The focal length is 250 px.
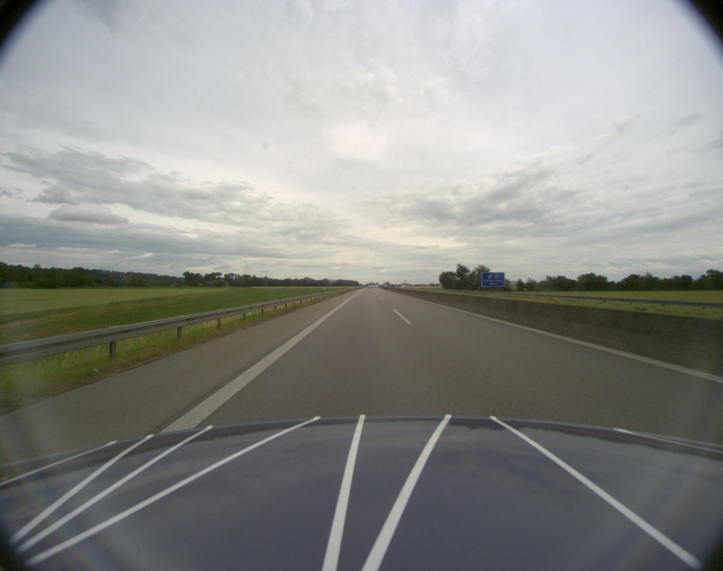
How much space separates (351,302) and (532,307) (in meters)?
16.9

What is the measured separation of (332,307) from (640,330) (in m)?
15.9

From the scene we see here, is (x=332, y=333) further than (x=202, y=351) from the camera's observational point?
Yes

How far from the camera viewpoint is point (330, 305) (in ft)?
67.2

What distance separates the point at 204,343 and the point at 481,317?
11078 millimetres

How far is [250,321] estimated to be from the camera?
472 inches

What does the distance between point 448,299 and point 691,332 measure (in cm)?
1350

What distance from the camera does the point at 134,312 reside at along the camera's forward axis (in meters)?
31.3

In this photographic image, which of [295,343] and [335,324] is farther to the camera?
[335,324]

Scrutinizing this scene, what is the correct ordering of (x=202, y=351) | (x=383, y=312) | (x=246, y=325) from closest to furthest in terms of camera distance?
(x=202, y=351) < (x=246, y=325) < (x=383, y=312)

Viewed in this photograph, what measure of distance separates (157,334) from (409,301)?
19496mm

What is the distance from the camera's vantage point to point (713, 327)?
14.4ft

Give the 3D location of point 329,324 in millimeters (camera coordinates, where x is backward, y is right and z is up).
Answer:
(-10805, -1418, -1560)

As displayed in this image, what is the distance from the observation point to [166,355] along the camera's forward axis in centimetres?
613

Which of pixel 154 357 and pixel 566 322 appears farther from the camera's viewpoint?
pixel 566 322

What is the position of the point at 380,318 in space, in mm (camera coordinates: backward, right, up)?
(-12235, 834, -1464)

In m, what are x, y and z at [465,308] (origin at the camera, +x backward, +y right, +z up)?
(-14.47, 5.84, -1.15)

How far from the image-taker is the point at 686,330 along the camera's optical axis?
464 centimetres

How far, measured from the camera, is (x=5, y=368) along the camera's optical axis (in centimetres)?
369

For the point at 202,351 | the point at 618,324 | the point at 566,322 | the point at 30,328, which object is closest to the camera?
the point at 618,324

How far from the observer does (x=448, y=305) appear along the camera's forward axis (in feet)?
57.1

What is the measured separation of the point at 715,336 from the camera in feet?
13.9

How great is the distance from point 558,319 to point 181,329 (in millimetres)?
11012
